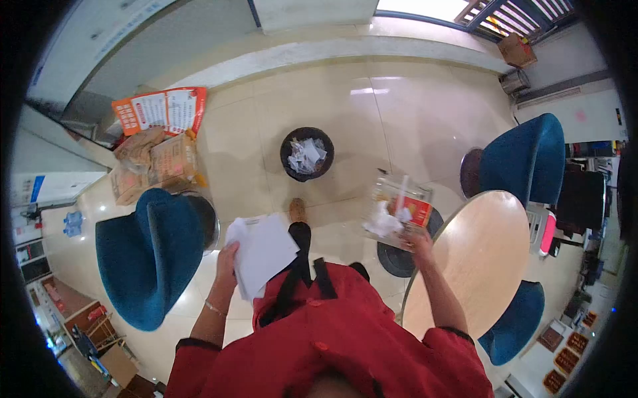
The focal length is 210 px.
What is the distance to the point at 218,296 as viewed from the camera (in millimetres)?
364

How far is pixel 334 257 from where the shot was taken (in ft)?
4.233

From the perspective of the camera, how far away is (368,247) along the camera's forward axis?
1.376m

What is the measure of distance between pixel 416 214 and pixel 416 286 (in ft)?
0.878

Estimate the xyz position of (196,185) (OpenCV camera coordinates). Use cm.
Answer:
(-81.7, -5.3, 114.1)

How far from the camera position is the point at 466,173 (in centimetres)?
123.7

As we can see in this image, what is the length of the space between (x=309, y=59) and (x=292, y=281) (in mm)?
1256

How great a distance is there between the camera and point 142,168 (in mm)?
1001

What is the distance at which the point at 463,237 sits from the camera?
1.866 feet

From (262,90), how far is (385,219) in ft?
3.935

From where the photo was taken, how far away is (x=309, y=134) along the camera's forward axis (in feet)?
3.349

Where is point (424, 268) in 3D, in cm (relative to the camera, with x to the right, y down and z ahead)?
(25.0, 18.3, 43.5)

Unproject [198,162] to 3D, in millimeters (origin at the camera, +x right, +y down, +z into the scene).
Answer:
(-860, -218, 1219)

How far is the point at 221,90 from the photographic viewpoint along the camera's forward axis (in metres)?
1.129

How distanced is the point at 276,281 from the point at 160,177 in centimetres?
109.6

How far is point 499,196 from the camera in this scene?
1.873 feet

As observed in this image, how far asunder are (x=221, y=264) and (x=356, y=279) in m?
0.331

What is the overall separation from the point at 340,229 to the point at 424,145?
809 millimetres
